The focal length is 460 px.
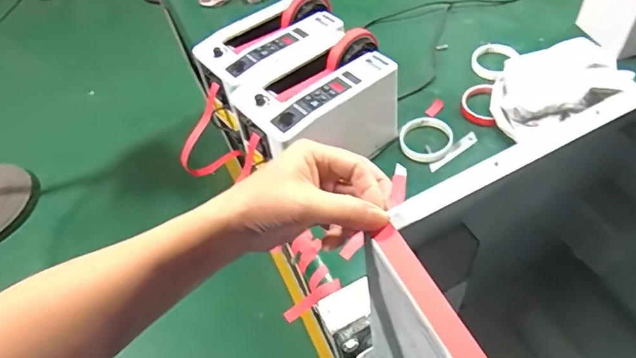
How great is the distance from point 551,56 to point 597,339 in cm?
43.0

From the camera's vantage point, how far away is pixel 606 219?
0.47 m

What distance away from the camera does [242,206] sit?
0.948ft

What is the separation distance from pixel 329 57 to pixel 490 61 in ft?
1.20

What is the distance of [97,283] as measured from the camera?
0.30 m

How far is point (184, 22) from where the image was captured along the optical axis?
3.631 ft

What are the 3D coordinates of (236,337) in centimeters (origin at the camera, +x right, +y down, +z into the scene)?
(-23.7, 46.3, 136.8)

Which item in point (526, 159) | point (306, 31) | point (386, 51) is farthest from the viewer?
point (386, 51)

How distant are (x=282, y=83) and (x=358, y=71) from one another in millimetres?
112

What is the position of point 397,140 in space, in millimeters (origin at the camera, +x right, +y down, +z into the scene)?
(131, -63, 746)

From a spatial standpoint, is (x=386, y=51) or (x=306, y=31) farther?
(x=386, y=51)

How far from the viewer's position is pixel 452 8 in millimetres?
961

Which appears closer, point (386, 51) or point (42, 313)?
point (42, 313)

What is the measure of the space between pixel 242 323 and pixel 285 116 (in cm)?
94.2

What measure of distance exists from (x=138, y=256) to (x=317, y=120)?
34.8 centimetres

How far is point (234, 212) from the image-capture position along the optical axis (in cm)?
28.8

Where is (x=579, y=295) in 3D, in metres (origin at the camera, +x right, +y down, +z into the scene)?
(0.336, 0.149, 0.566)

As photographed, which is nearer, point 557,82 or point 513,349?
point 513,349

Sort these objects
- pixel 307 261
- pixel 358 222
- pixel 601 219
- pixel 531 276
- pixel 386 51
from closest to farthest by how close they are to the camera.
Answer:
1. pixel 358 222
2. pixel 601 219
3. pixel 531 276
4. pixel 307 261
5. pixel 386 51

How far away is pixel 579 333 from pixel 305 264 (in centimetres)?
35.4

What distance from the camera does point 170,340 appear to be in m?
1.37

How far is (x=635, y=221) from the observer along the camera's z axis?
450 mm

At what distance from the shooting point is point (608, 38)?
79.5 cm
